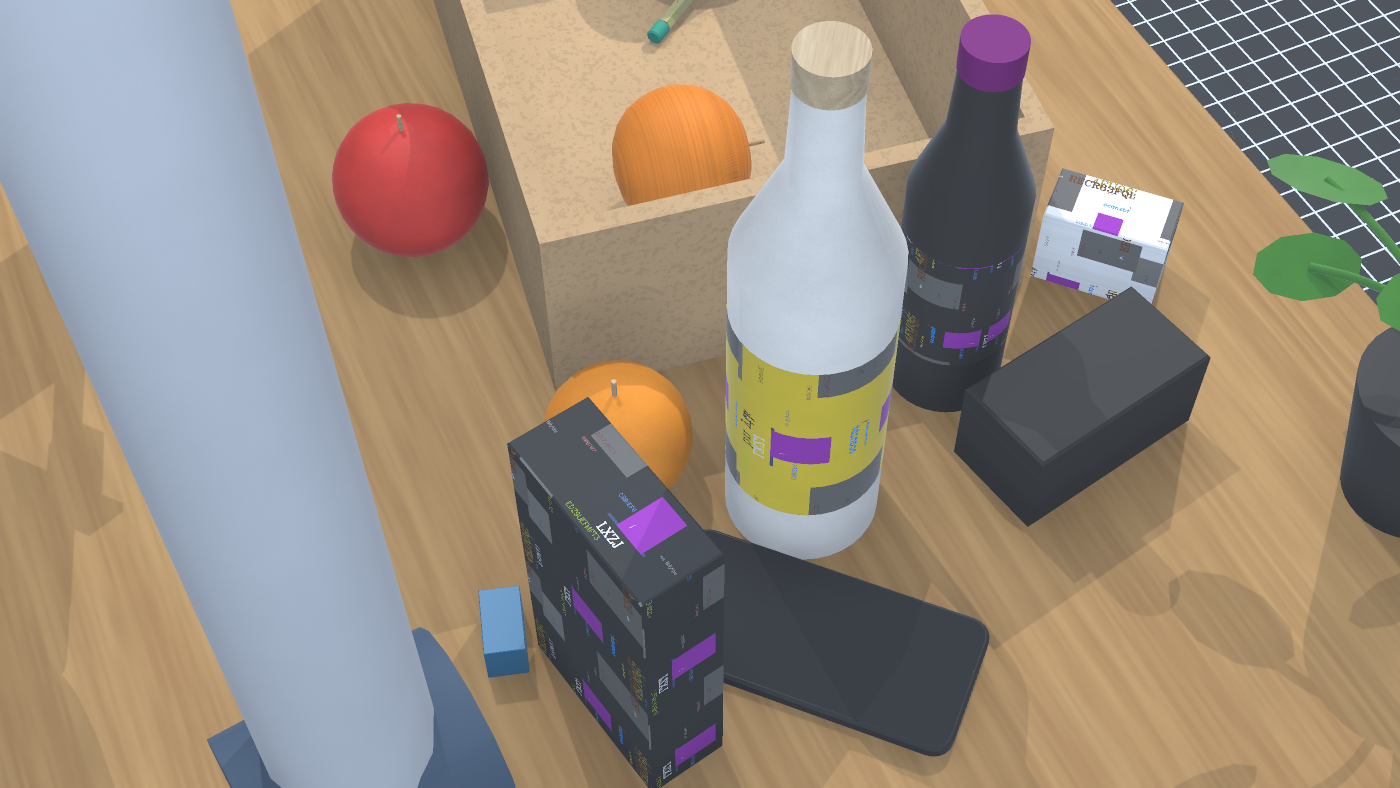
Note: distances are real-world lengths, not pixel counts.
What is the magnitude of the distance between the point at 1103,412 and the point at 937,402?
9.5cm

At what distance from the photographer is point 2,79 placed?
16.43 inches

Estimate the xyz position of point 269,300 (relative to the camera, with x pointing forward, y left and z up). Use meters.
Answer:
(0.498, 0.114, 0.025)

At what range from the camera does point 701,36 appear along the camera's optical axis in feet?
3.703

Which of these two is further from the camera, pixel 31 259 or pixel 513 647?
pixel 31 259

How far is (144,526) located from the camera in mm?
928

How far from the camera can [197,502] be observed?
1.780 feet

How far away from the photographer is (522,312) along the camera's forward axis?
1.007m

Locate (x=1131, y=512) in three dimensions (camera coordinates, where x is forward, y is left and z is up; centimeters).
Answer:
(93.0, -21.4, -5.9)

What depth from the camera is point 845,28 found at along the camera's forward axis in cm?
70.1

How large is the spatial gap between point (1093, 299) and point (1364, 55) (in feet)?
3.799

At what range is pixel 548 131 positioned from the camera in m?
1.083

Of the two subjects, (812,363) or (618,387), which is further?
(618,387)

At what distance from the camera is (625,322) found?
3.094ft

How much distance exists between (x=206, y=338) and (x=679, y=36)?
0.681m

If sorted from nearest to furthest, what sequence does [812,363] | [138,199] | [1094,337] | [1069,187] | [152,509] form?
1. [138,199]
2. [152,509]
3. [812,363]
4. [1094,337]
5. [1069,187]

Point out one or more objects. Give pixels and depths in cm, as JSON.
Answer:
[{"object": "box", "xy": [1105, 237], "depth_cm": 97.4}, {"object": "phone", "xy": [847, 648], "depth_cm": 87.7}]

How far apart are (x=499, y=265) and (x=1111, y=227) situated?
0.328m
